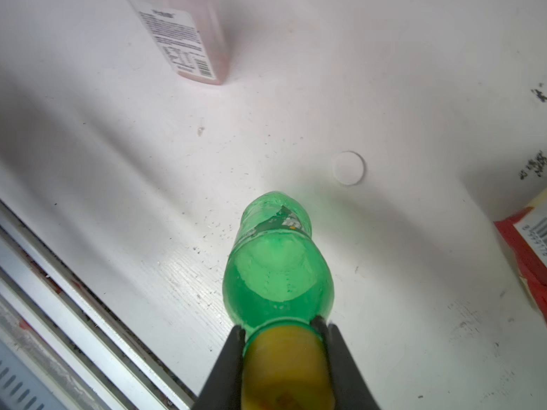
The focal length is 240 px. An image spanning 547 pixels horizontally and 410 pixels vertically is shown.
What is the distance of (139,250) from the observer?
0.947ft

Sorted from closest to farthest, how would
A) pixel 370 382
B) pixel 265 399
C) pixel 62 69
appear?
1. pixel 265 399
2. pixel 370 382
3. pixel 62 69

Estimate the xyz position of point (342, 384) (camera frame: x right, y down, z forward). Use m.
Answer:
(0.019, 0.047, 0.065)

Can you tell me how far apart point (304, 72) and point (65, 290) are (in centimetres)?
37.8

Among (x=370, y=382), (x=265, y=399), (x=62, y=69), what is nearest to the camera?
(x=265, y=399)

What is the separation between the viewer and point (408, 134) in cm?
29.8

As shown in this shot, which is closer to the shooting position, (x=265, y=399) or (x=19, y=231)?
(x=265, y=399)

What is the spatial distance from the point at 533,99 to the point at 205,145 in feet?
1.453

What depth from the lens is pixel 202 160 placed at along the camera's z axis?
0.295 m

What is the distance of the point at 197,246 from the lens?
0.948 ft

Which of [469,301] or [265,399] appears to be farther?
[469,301]

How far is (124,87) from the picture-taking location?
0.301 meters

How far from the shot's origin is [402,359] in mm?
280

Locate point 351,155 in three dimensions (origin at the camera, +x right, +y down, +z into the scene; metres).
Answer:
(0.100, -0.059, 0.296)

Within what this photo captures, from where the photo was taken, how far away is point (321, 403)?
0.068 m

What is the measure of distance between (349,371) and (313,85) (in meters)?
0.302

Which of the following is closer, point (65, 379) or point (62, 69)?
point (65, 379)

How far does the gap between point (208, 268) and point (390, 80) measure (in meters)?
0.323

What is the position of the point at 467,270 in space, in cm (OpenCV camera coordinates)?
(24.6, 7.8, 28.7)

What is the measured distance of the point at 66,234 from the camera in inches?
11.40

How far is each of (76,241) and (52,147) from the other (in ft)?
0.363

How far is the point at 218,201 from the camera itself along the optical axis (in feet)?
0.959

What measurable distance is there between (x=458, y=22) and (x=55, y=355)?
637 mm
